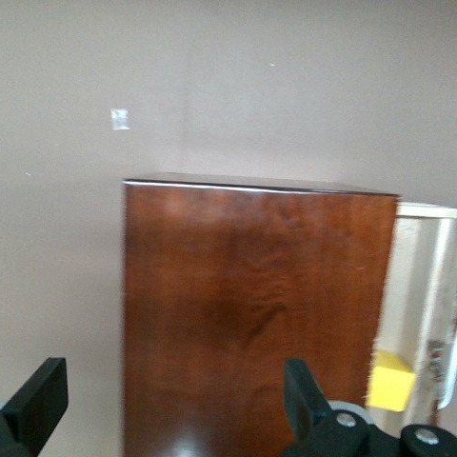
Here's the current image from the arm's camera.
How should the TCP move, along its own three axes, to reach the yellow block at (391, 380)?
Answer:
Right: 22.8 centimetres; down: 12.5 centimetres; forward: 23.6 centimetres.
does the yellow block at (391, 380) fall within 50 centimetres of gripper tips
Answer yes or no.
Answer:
Yes.
